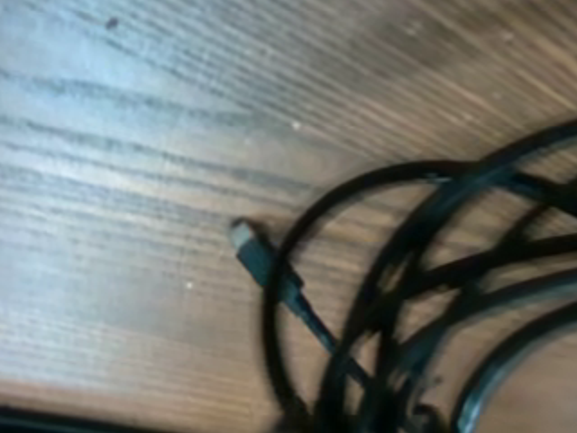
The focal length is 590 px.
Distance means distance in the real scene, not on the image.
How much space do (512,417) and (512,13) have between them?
0.26 meters

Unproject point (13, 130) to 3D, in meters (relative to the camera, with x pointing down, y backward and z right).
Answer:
(-0.023, -0.168, -0.073)

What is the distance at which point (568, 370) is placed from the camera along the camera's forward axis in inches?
11.04

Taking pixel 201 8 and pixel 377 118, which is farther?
pixel 377 118

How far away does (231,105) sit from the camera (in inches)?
6.35

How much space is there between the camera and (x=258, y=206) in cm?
19.1

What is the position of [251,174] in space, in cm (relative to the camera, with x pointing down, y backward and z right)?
(-1.3, -18.0, -1.0)

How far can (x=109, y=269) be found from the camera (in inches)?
8.39

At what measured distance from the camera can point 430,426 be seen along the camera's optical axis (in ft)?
0.26

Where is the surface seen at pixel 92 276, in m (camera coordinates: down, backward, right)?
(0.021, -0.216, -0.067)

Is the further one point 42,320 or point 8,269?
point 42,320

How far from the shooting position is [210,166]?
178mm

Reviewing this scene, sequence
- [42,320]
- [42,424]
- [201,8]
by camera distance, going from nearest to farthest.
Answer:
1. [201,8]
2. [42,320]
3. [42,424]

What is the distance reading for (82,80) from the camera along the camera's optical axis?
0.16m

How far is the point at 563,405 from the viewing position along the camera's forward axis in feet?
1.02

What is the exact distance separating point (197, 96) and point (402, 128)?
58mm

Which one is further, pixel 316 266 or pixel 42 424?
pixel 42 424

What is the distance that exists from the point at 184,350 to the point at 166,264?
0.06m

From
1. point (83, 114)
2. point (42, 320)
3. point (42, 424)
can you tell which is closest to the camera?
point (83, 114)

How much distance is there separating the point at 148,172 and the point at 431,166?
0.09 metres

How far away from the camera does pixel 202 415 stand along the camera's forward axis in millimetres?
301

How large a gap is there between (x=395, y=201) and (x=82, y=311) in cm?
12.6

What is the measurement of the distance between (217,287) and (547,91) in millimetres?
133
